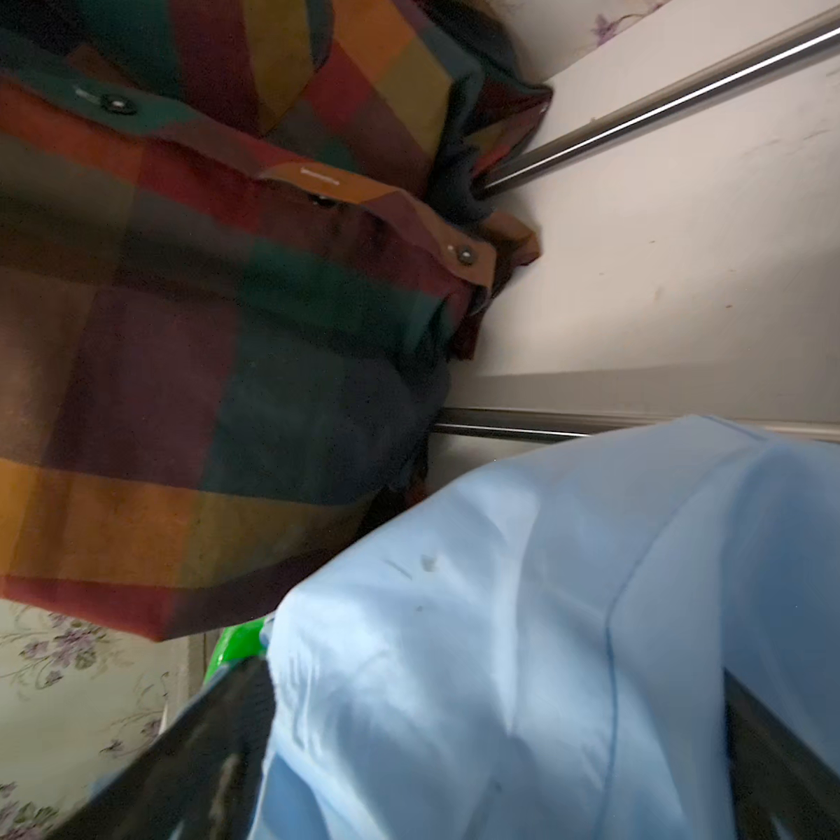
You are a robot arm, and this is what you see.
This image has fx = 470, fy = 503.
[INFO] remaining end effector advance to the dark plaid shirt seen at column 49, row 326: 0.099 m.
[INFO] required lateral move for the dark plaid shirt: Left.
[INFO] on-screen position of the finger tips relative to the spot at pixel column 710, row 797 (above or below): Above.
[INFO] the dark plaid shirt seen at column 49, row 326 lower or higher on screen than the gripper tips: Higher.
